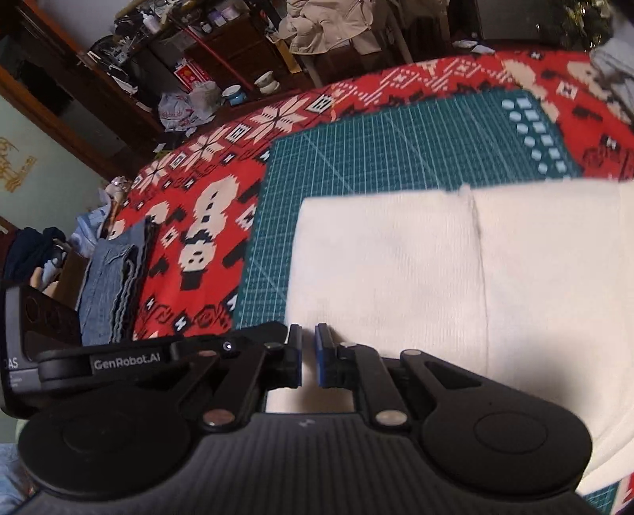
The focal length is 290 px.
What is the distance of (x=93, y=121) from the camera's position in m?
2.084

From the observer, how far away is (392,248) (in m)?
0.168

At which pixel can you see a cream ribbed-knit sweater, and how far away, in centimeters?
[455,285], 14.7 centimeters

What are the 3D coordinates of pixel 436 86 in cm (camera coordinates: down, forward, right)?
(-19.3, 26.0, 14.6)

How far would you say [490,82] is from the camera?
22.8 centimetres

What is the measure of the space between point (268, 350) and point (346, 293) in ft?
0.271

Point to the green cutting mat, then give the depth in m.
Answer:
(396, 142), 0.247 m

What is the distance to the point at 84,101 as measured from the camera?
184.7cm

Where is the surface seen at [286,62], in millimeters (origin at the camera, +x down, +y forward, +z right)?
(-1141, 1416, -106)

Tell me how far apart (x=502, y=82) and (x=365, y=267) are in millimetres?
271

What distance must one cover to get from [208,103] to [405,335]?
195.2 centimetres

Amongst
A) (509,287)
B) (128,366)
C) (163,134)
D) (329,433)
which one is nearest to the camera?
(329,433)

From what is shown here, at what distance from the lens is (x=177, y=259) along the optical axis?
1.029 feet

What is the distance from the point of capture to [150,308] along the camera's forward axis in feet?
0.990

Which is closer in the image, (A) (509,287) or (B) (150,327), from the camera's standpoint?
(A) (509,287)

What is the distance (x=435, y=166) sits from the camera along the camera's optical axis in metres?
0.216

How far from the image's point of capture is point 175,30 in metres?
1.219

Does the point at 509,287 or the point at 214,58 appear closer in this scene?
the point at 509,287

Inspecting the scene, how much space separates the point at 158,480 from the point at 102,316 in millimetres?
351
